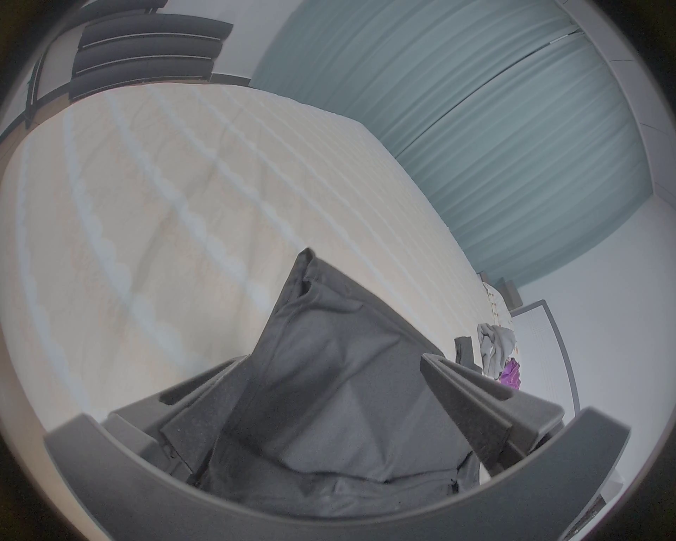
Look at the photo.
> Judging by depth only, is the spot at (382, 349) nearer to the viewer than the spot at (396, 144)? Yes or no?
Yes.
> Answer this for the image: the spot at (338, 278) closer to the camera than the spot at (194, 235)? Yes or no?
No.
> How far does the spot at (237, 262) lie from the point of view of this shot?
15.2 centimeters.
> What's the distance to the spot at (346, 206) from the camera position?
32.0 centimeters.
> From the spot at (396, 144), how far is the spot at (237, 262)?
148.7 centimeters.
